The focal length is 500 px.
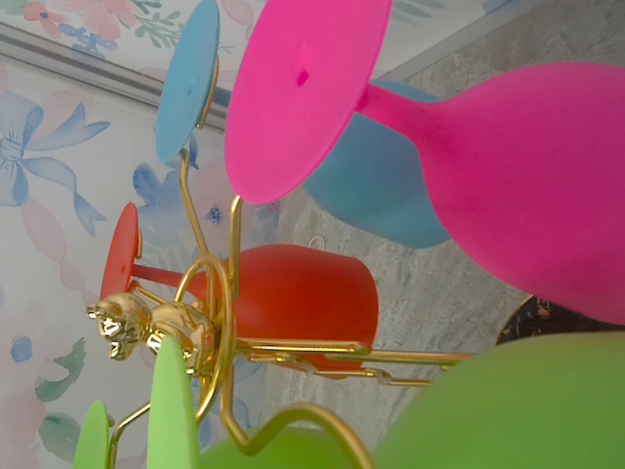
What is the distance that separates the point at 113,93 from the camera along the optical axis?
66.5 centimetres

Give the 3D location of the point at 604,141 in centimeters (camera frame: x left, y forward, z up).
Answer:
(-8.7, 18.1, 2.7)

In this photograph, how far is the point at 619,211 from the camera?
0.610 ft

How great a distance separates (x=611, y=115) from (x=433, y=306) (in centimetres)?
32.4

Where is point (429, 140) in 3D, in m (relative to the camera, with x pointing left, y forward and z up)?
(-0.036, 0.180, 0.029)

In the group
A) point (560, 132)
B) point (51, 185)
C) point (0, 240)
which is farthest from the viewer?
point (51, 185)

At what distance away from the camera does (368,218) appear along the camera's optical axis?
297 mm

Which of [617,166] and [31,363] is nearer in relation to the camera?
[617,166]

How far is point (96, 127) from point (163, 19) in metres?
0.185

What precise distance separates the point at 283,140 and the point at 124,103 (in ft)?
2.057

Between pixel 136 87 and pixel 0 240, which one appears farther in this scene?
pixel 136 87

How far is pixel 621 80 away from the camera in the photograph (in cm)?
18.9

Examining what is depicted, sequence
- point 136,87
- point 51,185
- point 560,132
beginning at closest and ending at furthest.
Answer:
point 560,132 < point 51,185 < point 136,87

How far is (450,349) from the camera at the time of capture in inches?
18.31

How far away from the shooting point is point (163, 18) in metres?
0.564

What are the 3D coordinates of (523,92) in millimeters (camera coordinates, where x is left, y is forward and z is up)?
(-64, 180, 43)

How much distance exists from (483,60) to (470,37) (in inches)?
1.76

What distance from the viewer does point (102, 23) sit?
572mm

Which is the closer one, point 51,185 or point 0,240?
point 0,240

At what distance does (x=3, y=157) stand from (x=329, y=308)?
496 millimetres

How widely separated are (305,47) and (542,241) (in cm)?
10.6

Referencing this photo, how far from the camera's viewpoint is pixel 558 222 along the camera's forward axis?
0.615 feet

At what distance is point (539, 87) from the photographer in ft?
0.594
